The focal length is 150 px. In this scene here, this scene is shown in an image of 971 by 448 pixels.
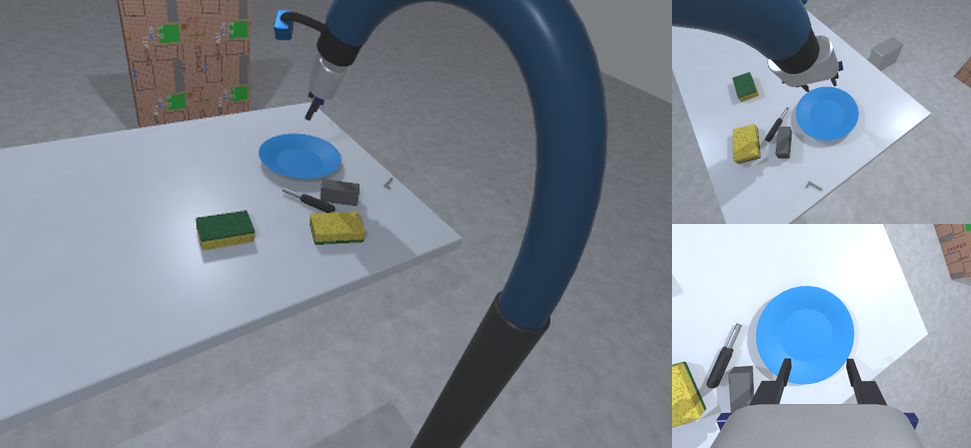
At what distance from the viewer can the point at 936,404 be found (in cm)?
171.5

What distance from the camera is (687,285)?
0.234 metres

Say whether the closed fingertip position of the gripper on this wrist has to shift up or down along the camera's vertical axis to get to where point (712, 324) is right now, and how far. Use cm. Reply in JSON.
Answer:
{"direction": "up", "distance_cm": 4.6}

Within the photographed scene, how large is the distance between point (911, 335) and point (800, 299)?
0.916ft

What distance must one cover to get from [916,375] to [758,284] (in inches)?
69.60

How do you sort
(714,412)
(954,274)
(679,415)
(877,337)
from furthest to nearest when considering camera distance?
(954,274)
(877,337)
(714,412)
(679,415)

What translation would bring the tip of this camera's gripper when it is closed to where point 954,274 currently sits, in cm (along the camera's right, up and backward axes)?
(128.1, 61.9, -130.5)

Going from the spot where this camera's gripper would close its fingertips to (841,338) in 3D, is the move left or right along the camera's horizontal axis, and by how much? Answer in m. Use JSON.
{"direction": "right", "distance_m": 0.043}

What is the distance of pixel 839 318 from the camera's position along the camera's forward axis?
0.297 m

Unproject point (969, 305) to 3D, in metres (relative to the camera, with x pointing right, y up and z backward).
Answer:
(1.588, 0.334, -1.636)

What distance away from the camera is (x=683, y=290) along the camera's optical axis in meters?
0.234

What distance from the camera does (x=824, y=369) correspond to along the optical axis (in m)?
0.302

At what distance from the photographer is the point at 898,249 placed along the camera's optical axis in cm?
130.6

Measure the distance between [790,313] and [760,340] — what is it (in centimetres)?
7.1

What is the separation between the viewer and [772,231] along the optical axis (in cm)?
25.5

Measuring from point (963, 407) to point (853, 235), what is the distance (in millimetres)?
2520

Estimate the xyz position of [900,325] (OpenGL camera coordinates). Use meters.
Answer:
(0.183, 0.024, -0.355)

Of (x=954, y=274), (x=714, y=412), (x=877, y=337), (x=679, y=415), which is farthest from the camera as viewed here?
(x=954, y=274)

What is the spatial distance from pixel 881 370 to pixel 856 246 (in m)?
0.274

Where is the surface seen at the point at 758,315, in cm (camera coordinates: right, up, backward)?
(-11.0, 3.7, -26.8)

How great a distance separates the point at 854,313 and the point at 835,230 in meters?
0.159

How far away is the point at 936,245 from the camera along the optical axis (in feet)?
4.627

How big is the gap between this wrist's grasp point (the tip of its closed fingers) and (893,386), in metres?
1.593

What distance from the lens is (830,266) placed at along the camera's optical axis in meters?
0.291

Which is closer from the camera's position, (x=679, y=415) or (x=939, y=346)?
(x=679, y=415)

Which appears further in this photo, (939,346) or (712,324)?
(939,346)
